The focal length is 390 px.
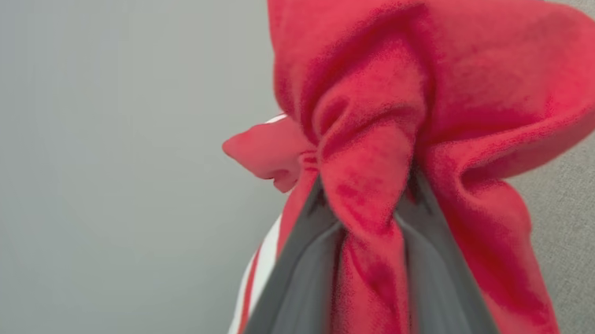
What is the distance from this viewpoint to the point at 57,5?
35.6cm

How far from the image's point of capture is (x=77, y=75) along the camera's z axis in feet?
1.286

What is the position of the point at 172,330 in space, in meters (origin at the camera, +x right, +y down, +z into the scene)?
(-0.180, 0.238, 0.610)

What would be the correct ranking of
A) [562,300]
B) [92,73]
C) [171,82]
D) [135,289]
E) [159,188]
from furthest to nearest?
[135,289] > [159,188] > [171,82] > [92,73] > [562,300]

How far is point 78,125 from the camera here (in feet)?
1.358

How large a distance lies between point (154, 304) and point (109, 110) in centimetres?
28.9

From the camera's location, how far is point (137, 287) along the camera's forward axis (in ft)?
1.778

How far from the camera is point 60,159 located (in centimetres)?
42.1

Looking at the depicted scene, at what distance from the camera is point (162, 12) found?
40.2 centimetres

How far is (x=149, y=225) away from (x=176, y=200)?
0.043 meters

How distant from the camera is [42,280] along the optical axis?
0.470 meters

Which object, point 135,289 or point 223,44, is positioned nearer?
point 223,44

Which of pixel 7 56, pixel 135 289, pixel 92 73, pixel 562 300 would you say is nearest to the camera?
pixel 562 300

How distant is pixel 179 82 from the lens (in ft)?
1.460

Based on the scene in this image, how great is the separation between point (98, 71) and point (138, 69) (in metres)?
0.036

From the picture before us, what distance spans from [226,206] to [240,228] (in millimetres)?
49

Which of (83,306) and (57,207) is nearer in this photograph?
(57,207)

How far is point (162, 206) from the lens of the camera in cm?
50.7

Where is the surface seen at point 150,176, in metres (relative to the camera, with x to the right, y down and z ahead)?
(-0.171, 0.010, 0.481)

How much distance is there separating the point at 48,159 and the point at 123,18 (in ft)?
0.522

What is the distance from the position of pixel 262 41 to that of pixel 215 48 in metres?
0.059

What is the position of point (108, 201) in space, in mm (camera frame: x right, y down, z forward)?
(-211, 37, 468)

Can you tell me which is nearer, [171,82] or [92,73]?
[92,73]
